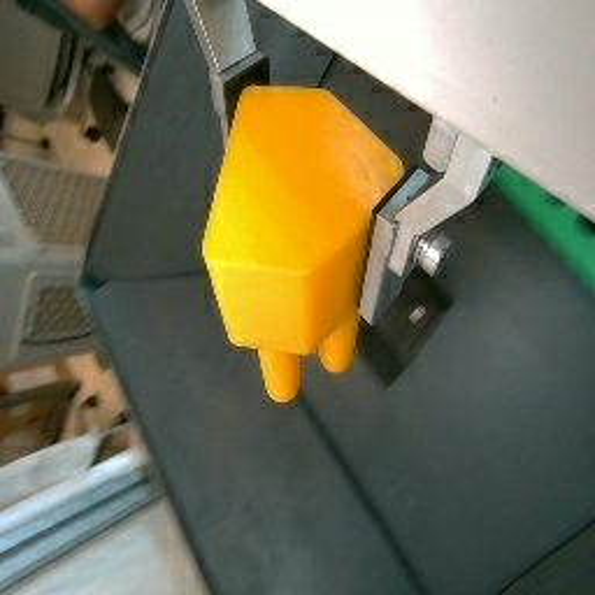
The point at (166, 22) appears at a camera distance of 0.466 m.
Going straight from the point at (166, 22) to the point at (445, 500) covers 0.573 m.
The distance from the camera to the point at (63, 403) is 2.439 m.
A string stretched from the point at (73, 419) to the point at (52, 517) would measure 2.428 m.
